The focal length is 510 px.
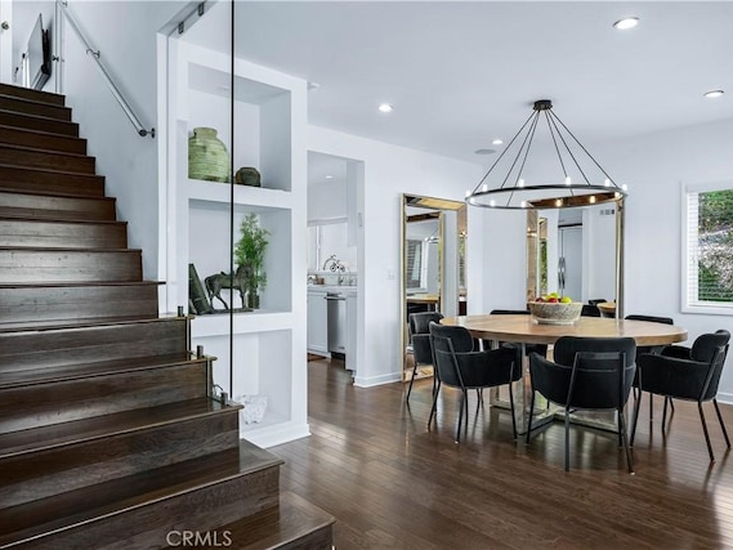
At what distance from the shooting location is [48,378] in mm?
2078

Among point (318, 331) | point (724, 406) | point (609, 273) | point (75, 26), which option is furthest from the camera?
point (318, 331)

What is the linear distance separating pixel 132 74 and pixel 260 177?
1067 millimetres

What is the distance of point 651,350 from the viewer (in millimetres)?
3814

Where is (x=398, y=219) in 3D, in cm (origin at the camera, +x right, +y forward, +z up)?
(36, 566, 61)

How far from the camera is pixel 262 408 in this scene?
362 centimetres

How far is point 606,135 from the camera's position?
5.25m

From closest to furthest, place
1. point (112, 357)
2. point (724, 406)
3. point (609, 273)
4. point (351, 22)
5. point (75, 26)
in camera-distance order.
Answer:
point (112, 357) → point (351, 22) → point (75, 26) → point (724, 406) → point (609, 273)

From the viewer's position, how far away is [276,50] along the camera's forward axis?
333 centimetres

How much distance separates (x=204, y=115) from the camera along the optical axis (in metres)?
3.82

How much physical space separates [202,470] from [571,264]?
4.82m

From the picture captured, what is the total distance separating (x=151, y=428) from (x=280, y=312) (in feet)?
5.43

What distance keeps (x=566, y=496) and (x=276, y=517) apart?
5.10 ft

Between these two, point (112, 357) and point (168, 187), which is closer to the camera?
point (112, 357)

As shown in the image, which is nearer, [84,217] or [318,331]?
[84,217]

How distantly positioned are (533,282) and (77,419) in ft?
17.1

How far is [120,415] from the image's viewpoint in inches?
85.5

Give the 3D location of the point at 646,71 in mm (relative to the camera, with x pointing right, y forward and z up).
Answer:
(1963, 3539, 1429)

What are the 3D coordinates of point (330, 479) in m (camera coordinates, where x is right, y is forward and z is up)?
(-0.20, 2.89, -1.16)

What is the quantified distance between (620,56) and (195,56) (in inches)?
108

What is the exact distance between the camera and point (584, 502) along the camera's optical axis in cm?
258

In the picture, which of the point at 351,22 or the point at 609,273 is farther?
the point at 609,273

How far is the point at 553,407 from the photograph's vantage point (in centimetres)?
420
